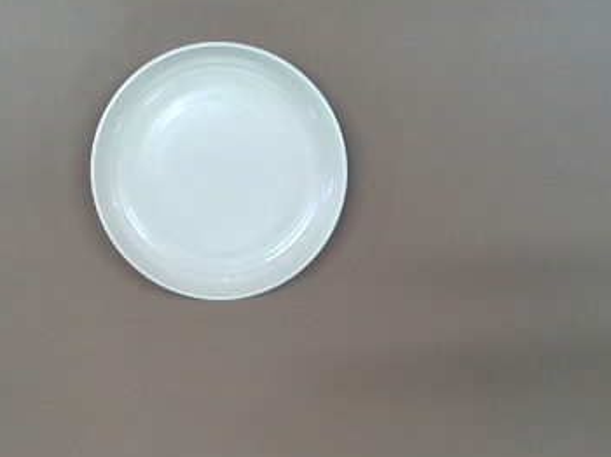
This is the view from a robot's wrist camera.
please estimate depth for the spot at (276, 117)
Approximately 54.0 cm.

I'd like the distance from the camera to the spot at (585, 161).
Its depth is about 57.4 cm.

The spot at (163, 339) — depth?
Estimated at 56.9 cm.

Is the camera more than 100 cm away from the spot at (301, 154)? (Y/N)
N

